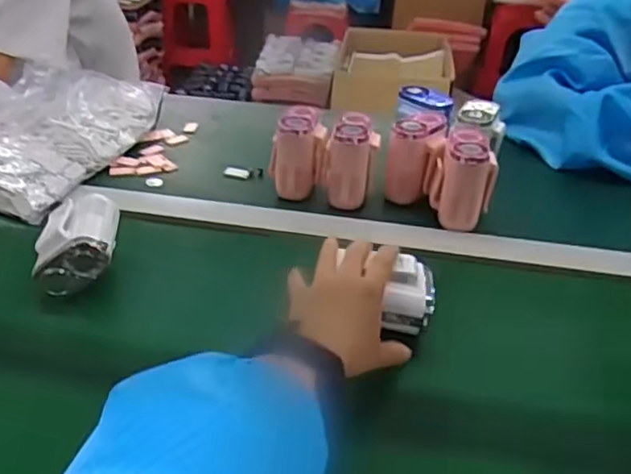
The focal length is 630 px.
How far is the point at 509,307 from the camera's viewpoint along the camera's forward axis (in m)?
1.127

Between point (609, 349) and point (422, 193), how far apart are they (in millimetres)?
519

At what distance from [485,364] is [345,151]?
0.663 metres

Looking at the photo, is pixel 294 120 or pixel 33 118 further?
pixel 33 118

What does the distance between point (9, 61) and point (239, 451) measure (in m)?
0.800

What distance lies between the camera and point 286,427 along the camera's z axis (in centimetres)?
29.1

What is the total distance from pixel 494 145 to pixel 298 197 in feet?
0.722

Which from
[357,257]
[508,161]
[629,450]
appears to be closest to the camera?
[357,257]

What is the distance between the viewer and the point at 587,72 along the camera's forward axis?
83.1 centimetres

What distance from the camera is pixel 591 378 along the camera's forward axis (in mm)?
1013

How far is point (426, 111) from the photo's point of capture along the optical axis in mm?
694

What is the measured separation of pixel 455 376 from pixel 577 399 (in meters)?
0.217

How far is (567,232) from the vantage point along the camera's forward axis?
0.835 metres

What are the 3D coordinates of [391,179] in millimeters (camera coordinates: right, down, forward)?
(81, -62, 681)

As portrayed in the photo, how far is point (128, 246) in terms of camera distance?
1.866 feet

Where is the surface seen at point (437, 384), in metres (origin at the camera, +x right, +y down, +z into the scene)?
(0.226, 0.273, 1.187)

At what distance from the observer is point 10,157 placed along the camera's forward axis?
66.1 cm

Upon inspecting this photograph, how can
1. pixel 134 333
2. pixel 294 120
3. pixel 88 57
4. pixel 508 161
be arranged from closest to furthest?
pixel 134 333
pixel 294 120
pixel 508 161
pixel 88 57

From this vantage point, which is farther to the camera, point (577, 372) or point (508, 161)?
point (577, 372)

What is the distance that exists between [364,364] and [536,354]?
2.552 ft

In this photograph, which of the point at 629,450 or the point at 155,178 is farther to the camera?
the point at 629,450

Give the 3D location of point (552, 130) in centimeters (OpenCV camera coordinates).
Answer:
(29.3, -13.1, 79.9)

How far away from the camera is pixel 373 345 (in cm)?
41.5
